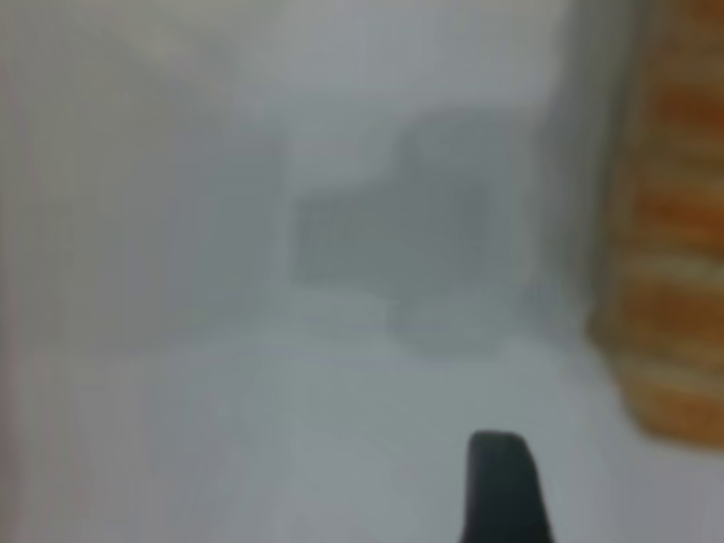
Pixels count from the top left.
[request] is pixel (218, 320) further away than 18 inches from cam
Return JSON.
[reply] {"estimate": false}
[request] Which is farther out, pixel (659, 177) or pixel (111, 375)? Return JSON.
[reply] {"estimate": "pixel (111, 375)"}
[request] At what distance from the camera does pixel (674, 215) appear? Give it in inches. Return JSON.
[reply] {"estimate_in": 7}
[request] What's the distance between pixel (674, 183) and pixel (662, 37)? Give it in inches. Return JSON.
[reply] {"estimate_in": 1}
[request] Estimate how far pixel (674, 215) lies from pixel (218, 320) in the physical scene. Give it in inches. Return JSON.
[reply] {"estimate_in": 4}
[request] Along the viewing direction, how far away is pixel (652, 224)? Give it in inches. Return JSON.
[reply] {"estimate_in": 7}
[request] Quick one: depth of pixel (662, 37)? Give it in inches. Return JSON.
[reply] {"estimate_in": 7}
